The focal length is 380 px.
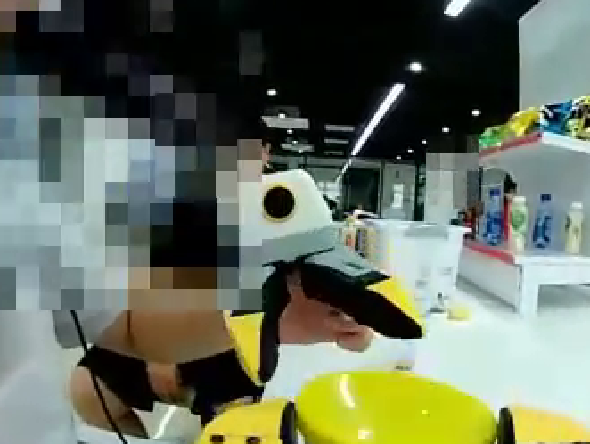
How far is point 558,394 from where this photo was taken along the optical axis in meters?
0.44

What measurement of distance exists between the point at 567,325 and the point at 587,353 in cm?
22.2

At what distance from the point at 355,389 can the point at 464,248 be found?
1.42 metres

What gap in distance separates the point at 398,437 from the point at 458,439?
0.02m

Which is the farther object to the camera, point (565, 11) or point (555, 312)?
point (565, 11)

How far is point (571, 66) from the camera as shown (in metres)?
1.09

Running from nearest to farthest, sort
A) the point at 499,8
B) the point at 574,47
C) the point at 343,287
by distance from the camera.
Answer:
the point at 343,287 < the point at 574,47 < the point at 499,8

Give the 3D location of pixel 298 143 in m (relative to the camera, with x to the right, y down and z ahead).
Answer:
(0.027, -1.201, 5.764)

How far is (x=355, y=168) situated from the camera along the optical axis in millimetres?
5719

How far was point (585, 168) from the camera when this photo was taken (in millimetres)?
981

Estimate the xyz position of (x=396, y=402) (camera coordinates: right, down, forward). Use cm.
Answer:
(2.9, 5.6, 10.4)

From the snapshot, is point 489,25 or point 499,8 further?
point 489,25

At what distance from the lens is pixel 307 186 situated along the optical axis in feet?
0.92

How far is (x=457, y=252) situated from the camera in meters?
1.07

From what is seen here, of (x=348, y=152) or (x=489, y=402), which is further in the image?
(x=348, y=152)

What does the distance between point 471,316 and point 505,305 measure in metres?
0.18

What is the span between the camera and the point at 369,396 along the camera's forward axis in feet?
0.36

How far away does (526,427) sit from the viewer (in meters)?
0.07

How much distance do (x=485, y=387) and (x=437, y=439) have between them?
540mm

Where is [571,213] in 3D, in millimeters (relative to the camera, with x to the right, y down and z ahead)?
(885, -32, 984)

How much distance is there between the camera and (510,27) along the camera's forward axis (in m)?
2.71

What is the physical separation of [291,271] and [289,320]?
5.7 cm

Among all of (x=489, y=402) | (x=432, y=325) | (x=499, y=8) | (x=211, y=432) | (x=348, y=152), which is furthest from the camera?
(x=348, y=152)
